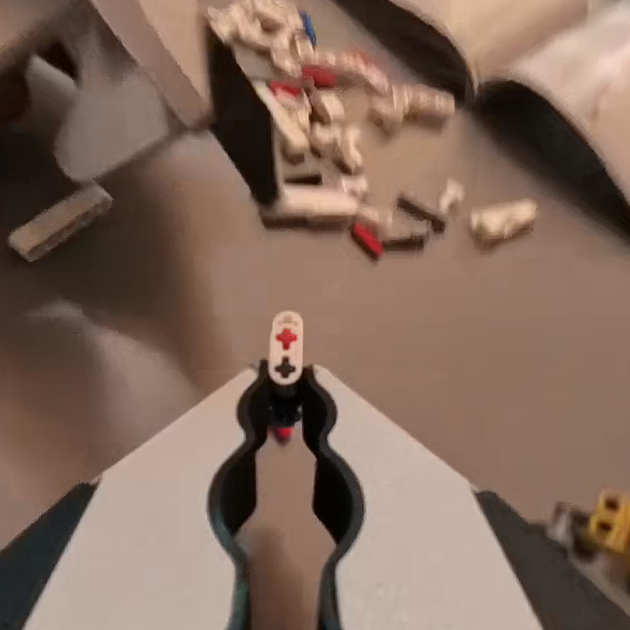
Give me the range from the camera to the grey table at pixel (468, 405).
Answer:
Around 22.2 centimeters.
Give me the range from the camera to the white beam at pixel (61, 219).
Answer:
Around 21.0 centimeters.
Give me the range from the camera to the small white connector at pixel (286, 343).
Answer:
Around 14.0 centimeters.
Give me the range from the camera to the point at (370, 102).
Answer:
Around 30.1 centimeters.
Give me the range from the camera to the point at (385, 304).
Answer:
Around 23.9 centimeters.
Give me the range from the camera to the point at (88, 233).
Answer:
Around 22.0 centimeters.
